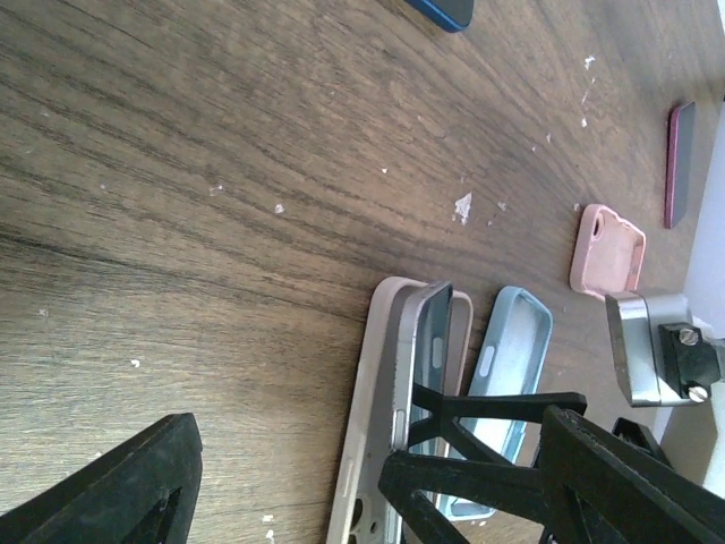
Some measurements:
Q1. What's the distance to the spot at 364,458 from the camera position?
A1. Approx. 8.2 in

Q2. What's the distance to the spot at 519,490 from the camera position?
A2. Approx. 5.6 in

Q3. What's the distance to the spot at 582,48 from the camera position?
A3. Approx. 13.1 in

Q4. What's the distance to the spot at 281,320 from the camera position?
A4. Approx. 7.0 in

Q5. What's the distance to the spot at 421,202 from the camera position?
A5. Approx. 9.0 in

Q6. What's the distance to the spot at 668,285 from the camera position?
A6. Approx. 24.4 in

